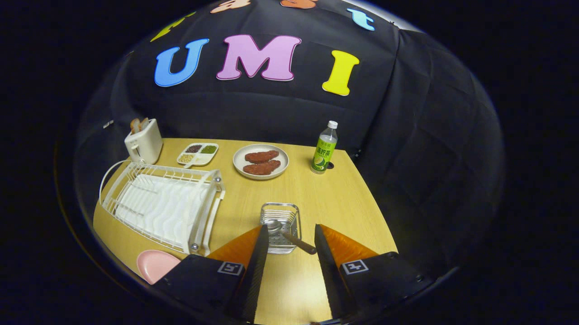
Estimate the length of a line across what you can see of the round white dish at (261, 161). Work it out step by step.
True size ≈ 20.0 cm
Opposite edges: (233, 161), (288, 161)
Apparent size = 288 - 233 = 55 px
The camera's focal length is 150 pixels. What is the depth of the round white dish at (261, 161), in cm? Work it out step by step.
Depth = focal length · true size / apparent size = 150 · 20.0 / 55 = 54.5 cm
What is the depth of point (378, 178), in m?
0.833
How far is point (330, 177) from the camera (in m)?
0.520
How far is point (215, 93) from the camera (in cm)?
52.4
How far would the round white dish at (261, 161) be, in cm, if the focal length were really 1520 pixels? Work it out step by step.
Depth = focal length · true size / apparent size = 1520 · 20.0 / 55 = 552.7 cm
